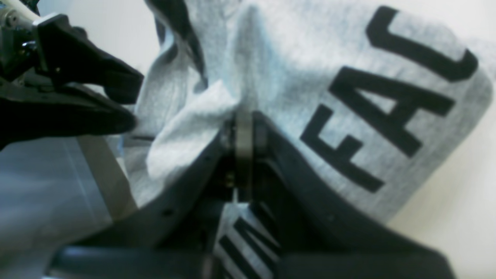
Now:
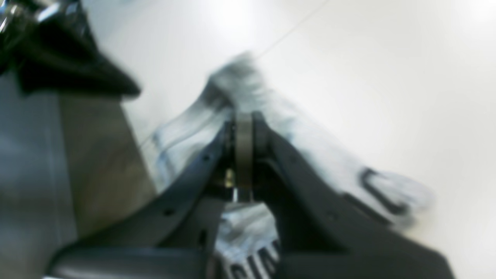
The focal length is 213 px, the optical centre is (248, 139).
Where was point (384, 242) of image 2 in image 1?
on the gripper
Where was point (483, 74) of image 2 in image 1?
out of view
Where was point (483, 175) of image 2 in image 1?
out of view
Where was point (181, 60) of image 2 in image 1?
[124, 27]
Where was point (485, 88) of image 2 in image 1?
out of view
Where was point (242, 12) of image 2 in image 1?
out of view
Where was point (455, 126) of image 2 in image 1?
out of view
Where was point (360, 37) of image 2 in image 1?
out of view
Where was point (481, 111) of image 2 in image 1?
out of view
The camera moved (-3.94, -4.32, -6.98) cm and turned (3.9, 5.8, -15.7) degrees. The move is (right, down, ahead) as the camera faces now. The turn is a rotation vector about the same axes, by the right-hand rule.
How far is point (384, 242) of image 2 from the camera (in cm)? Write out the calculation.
Same point in image 1: it moves with the camera, so can't triangulate
Depth by eye ≈ 4.9 cm
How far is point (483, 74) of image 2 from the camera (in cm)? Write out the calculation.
Same point in image 1: out of view, so can't triangulate
Depth by eye ≈ 19.5 cm
